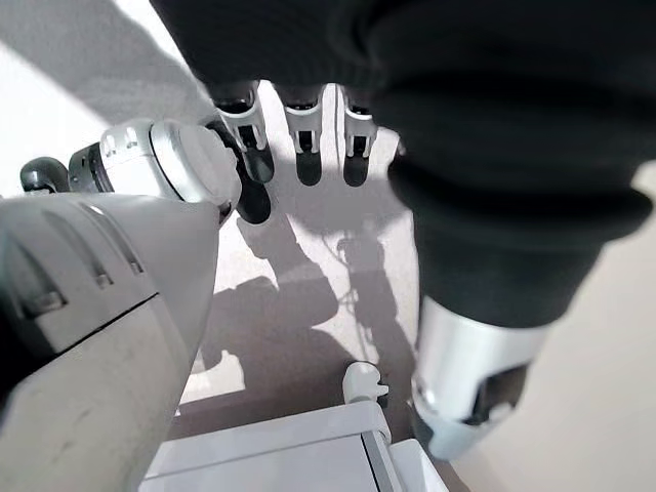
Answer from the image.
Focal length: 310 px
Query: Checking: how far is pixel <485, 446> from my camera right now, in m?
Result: It's roughly 0.630 m from the lens.
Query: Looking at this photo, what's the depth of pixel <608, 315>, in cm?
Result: 36.9 cm from the camera.
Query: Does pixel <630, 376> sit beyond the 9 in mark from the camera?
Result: yes
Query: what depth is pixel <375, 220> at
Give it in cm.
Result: Its depth is about 67.7 cm.
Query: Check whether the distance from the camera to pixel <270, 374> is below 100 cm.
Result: yes
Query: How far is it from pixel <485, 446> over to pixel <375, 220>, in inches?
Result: Looks like 19.9 in.
